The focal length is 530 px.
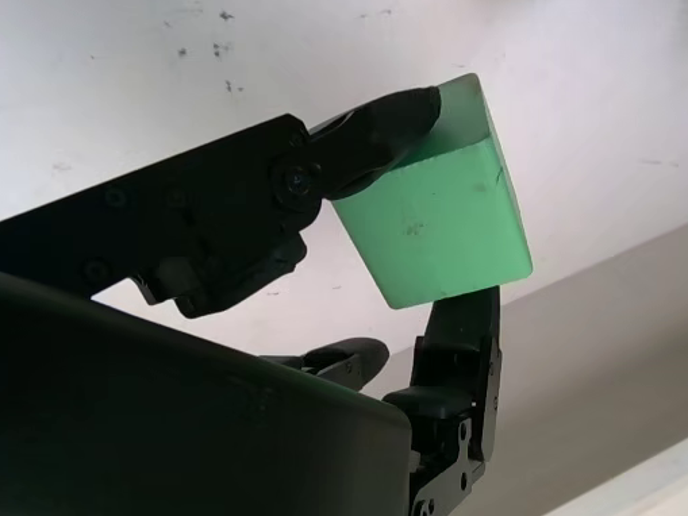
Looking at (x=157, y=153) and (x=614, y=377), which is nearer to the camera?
(x=157, y=153)

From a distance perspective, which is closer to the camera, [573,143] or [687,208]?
[573,143]

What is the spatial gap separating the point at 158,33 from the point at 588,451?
0.757 m

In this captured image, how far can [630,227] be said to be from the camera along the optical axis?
687 millimetres

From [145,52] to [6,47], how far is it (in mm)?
62

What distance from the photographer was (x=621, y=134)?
51.2cm

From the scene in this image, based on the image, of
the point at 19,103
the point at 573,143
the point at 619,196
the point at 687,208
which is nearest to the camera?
the point at 19,103

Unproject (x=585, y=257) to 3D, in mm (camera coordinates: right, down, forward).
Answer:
(328, -1, 706)

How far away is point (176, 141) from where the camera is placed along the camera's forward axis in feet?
1.094

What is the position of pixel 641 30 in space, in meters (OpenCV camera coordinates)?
(0.233, -0.178, 0.411)

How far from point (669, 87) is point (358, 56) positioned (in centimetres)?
32.8

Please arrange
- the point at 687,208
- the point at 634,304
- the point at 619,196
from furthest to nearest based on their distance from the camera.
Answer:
the point at 634,304, the point at 687,208, the point at 619,196

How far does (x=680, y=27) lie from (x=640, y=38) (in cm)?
4.0

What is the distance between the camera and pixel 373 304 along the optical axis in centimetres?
59.0

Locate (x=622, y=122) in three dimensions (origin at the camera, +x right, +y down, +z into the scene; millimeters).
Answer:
(264, -129, 496)

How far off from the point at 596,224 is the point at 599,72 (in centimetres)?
26.2

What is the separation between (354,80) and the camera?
13.70 inches

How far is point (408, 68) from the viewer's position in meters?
0.358

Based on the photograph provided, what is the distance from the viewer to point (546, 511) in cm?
69.1

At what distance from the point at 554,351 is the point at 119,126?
0.707 metres

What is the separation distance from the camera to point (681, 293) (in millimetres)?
834

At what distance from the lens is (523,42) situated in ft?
1.236

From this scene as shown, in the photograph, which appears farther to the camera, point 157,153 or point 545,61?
point 545,61
